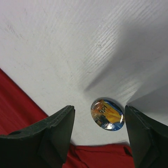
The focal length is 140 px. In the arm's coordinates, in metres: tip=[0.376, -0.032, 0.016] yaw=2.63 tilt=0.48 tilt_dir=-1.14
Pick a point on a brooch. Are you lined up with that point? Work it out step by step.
Brooch: at (107, 114)
Spot straight below the gripper: (100, 95)
Offset right in the picture ≈ 0.011 m
Offset up in the picture ≈ -0.019 m
Picture right, in the arm's axes = (cos(yaw), sin(yaw)) = (cos(2.63), sin(2.63)) = (-0.872, 0.490)
Picture up, in the arm's axes = (-sin(yaw), cos(yaw)) = (-0.490, -0.872)
Move = offset right × picture right + offset up × picture up = 0.011 × (-0.872, 0.490) + (-0.019) × (-0.490, -0.872) = (0.000, 0.022) m
Target = tip + move = (0.376, -0.032) + (0.000, 0.022) = (0.376, -0.010) m
Distance to move = √(0.000² + 0.022²) = 0.022 m
Lined up (within 0.02 m)? 0.022 ≥ 0.02, so no
